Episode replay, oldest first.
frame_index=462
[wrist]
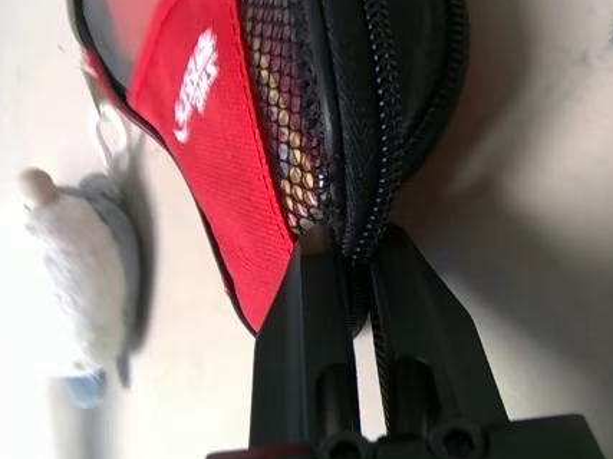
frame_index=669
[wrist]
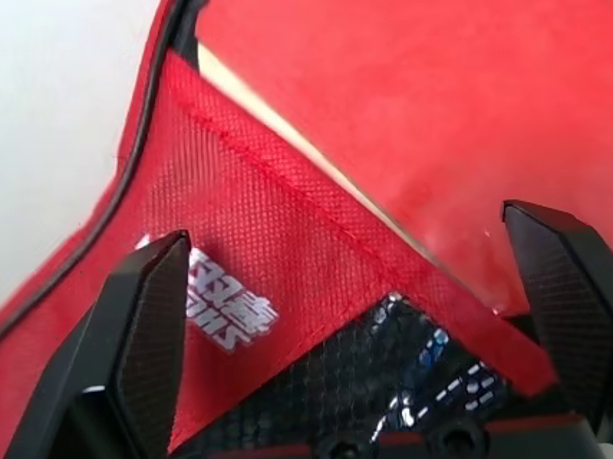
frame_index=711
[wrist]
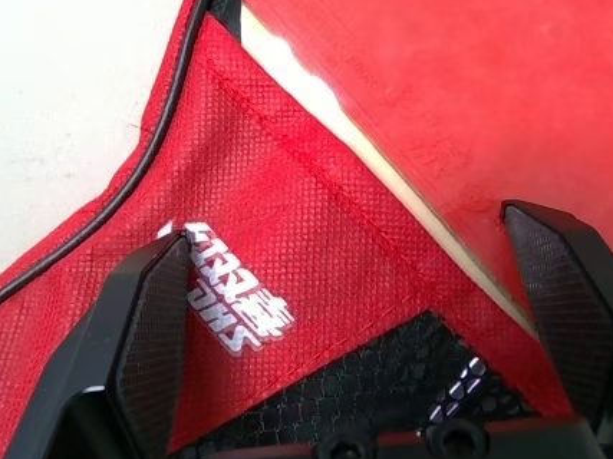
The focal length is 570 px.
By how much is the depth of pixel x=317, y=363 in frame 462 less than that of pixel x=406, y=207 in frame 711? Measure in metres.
0.06
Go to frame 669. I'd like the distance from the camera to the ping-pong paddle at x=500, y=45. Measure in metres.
0.16
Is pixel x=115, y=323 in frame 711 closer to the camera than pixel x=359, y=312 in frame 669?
yes
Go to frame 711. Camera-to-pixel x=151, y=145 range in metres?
0.15
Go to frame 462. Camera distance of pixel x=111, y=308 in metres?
0.33
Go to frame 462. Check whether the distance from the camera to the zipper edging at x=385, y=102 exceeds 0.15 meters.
no
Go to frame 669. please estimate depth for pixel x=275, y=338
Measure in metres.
0.16
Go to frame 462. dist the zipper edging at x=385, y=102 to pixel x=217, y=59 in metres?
0.07
